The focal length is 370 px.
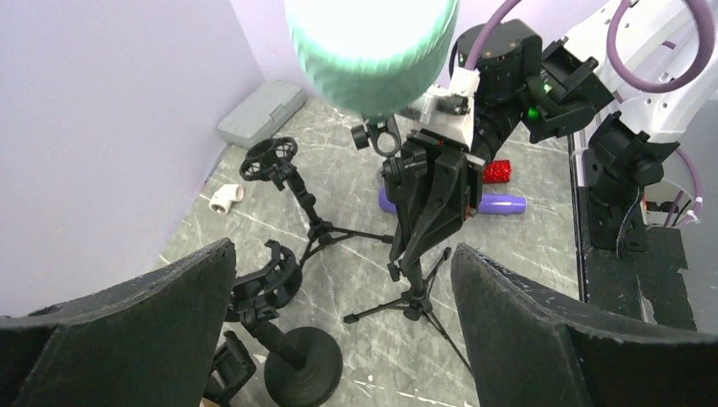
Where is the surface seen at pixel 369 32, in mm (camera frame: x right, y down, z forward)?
(2, -35, 74)

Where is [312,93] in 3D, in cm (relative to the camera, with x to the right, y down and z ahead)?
(-11.7, -28.5, 92.9)

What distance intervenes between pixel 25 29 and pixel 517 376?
66.7 centimetres

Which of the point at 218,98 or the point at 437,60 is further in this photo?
the point at 218,98

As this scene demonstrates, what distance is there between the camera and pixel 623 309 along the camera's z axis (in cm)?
47.2

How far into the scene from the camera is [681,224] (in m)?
0.524

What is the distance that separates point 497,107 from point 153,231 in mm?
637

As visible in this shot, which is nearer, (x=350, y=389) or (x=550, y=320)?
(x=550, y=320)

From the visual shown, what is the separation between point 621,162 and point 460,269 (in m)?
0.465

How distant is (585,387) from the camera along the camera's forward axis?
61 mm

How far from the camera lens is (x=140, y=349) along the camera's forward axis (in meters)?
0.084

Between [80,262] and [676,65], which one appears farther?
[80,262]

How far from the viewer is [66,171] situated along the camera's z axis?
534 mm

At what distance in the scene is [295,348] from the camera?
1.663 feet

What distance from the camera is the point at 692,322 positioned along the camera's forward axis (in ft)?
1.462

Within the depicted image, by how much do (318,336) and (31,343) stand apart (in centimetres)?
49.2

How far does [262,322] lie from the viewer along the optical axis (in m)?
0.374
